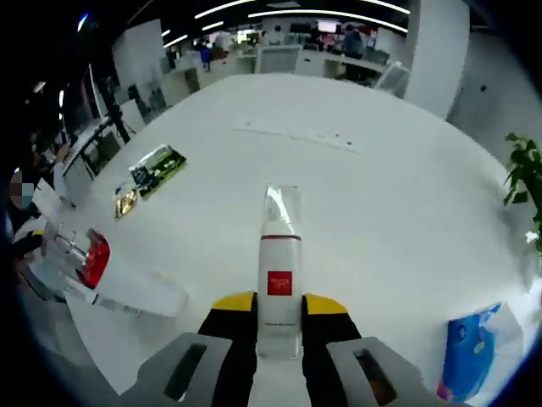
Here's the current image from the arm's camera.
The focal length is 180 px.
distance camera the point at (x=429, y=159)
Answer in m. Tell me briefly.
Approximately 0.303 m.
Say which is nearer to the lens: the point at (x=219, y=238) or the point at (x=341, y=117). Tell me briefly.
Closer: the point at (x=219, y=238)
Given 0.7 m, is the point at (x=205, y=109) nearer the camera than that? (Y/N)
Y.
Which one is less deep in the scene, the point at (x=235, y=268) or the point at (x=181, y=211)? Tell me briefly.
Should be the point at (x=235, y=268).
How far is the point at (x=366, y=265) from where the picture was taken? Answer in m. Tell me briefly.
0.185 m or so.
